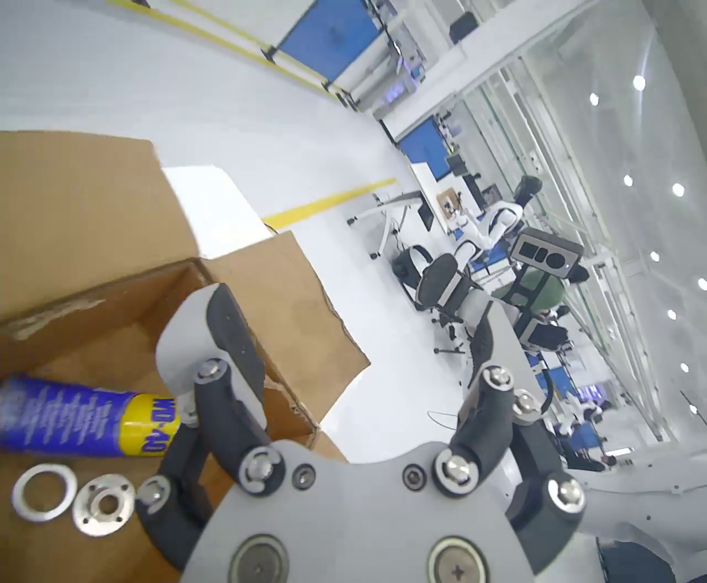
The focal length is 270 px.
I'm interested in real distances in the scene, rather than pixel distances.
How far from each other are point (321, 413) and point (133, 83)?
1.862 m

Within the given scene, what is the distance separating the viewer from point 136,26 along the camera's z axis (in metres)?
1.373

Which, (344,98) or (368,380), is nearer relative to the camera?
(368,380)

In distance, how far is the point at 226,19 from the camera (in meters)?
1.962

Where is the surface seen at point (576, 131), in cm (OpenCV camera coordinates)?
(506.4, -374.8, 578.9)

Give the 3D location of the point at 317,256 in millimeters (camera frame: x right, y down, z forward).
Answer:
(-297, -254, 1903)

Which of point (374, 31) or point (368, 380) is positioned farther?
point (374, 31)

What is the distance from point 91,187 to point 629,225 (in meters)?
8.701

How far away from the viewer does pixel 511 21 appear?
4.448m

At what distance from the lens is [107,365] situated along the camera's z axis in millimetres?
294

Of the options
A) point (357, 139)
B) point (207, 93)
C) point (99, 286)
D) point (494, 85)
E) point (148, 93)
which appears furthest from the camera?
point (494, 85)

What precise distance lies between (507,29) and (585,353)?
21.185ft

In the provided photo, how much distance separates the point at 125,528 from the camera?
0.246 meters

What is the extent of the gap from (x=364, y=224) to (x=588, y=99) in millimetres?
6734

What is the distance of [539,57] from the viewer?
5.461m

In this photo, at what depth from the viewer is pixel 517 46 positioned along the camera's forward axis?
182.00 inches

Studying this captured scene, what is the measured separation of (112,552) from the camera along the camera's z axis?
22.9cm

